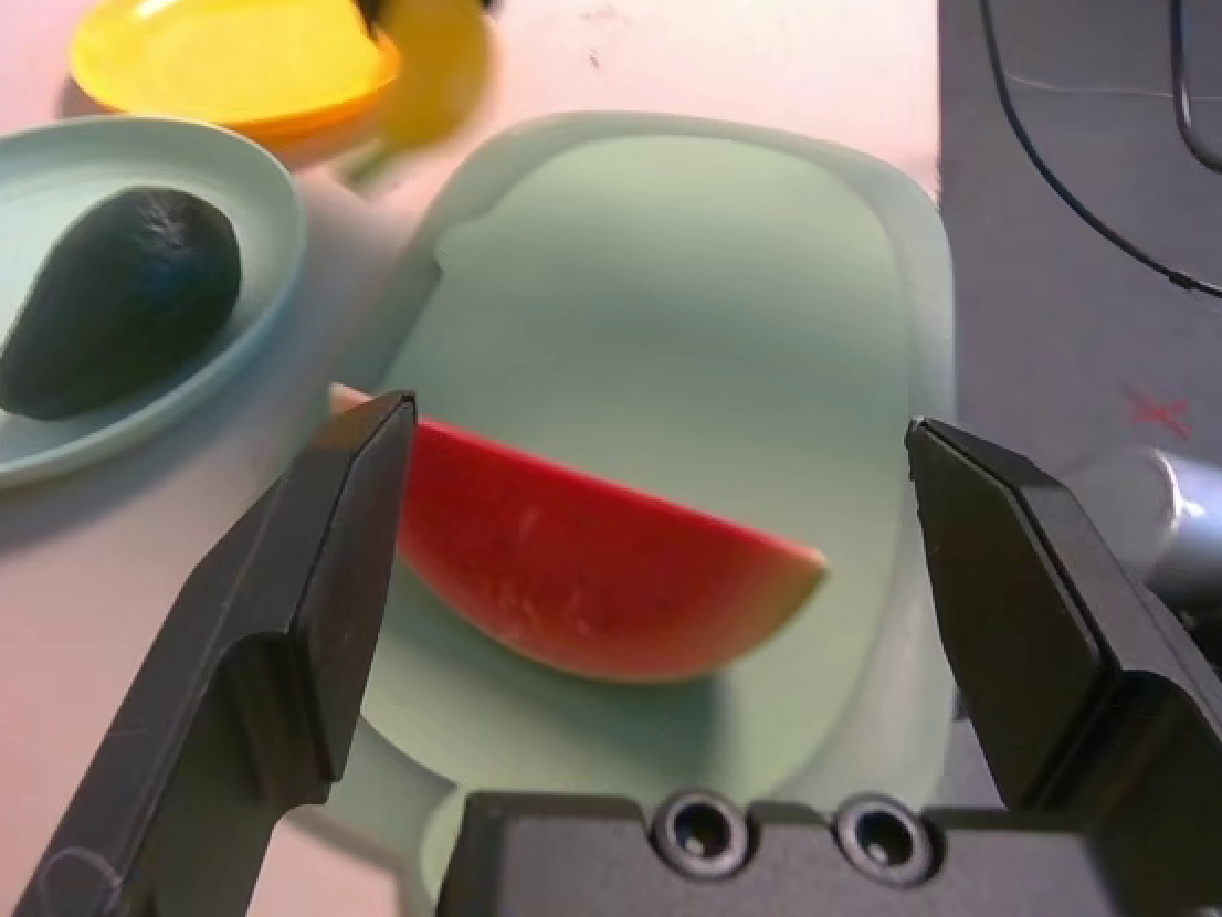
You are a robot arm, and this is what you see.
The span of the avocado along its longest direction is 8.4cm.
